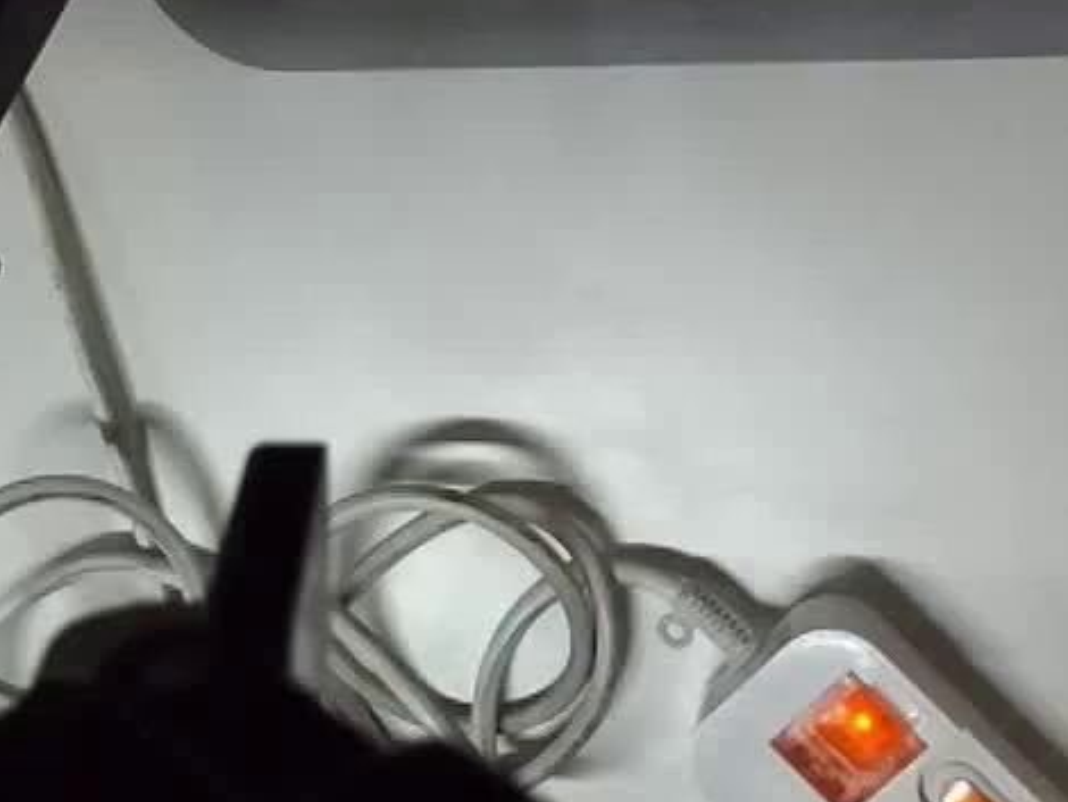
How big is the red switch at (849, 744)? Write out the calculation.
True size ~ 3.8 cm
Edge pixels: (806, 785), (894, 703)
Size in the image = sqrt((894 - 806)**2 + (785 - 703)**2) = 120 px
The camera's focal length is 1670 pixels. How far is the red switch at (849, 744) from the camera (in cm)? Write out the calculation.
Distance = focal length * true size / size in the image = 1670 * 3.8 / 120 = 52.9 cm
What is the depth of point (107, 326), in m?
0.588
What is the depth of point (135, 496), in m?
0.580
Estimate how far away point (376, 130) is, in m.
0.556
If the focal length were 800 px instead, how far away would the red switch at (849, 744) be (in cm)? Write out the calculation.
Distance = focal length * true size / size in the image = 800 * 3.8 / 120 = 25.3 cm
